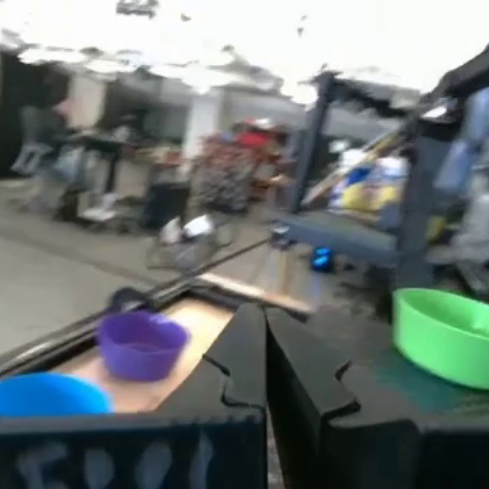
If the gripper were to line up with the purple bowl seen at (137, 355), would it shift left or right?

left

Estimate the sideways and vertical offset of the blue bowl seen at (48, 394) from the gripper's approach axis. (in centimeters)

left by 17.7 centimeters and down by 20.9 centimeters

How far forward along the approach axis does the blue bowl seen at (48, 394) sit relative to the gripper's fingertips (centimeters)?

23.6 centimeters

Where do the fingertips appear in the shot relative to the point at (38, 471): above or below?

above

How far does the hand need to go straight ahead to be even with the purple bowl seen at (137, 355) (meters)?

0.296 meters

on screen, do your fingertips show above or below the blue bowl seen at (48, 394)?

above

